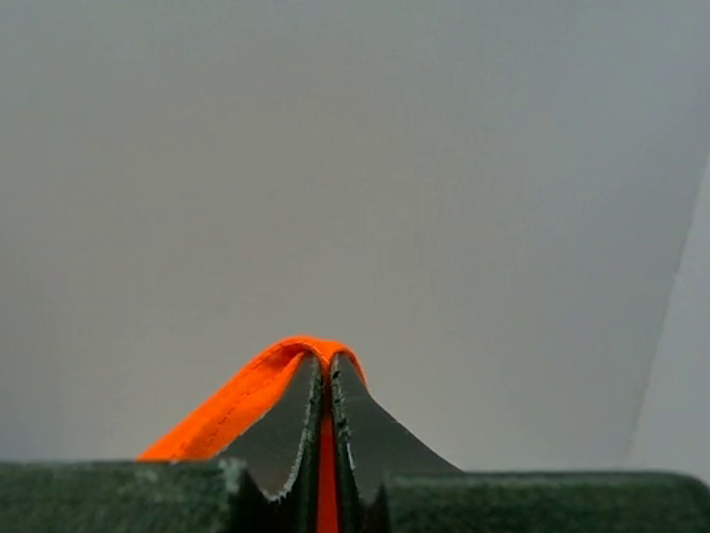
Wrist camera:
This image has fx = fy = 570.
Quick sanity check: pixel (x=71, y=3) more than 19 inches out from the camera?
Yes
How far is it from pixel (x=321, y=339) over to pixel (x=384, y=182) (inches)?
Around 9.2 inches, point to point.
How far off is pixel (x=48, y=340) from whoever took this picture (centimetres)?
Maybe 81.0 centimetres.
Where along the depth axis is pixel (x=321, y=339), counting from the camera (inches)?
Estimated at 30.9 inches.
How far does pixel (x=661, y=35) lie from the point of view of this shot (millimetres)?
Approximately 621 millimetres.
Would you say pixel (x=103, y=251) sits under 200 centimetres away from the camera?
Yes
